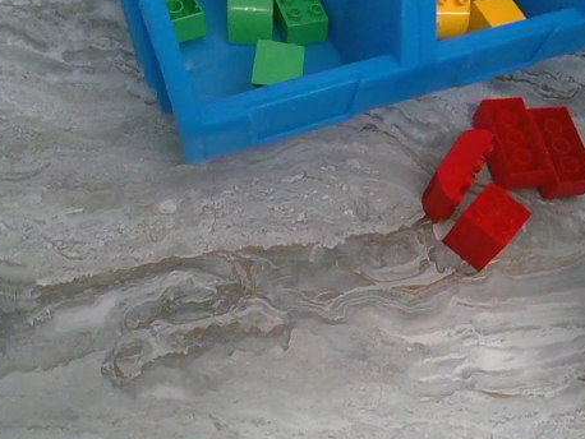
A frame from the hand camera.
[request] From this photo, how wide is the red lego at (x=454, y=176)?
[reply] 2.3 centimetres
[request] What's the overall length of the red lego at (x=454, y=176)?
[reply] 6.7 centimetres
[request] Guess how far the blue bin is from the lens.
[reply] 30.8 centimetres
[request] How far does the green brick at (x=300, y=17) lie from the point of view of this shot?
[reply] 35.5 centimetres
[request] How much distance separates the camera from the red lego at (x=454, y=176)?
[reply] 31.2 centimetres
